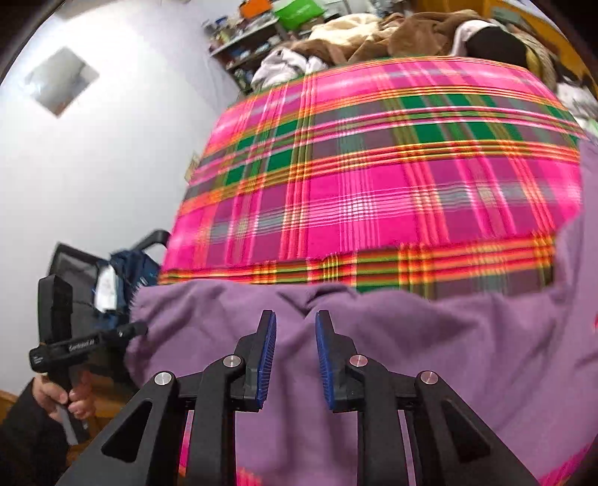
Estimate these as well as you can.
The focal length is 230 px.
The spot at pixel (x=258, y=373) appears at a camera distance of 7.5 cm.
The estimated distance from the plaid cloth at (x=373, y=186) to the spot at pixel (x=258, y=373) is 23.3 cm.
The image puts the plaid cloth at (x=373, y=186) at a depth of 24.5 cm.
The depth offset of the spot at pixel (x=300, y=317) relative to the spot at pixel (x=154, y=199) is -85.6 cm.
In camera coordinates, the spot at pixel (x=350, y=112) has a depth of 31.1 cm.
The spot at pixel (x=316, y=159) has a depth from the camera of 29.8 cm.
